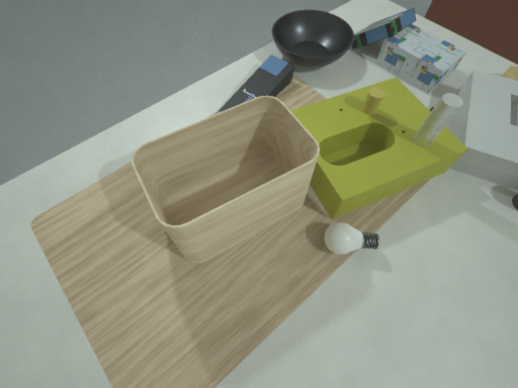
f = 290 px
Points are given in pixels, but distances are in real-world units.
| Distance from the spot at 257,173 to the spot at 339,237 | 126 mm |
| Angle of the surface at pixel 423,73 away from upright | 0 deg |
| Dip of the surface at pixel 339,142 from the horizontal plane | 90 deg |
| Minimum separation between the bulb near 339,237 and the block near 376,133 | 12 mm |
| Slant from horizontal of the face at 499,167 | 90 deg |
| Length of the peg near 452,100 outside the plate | 58 mm |
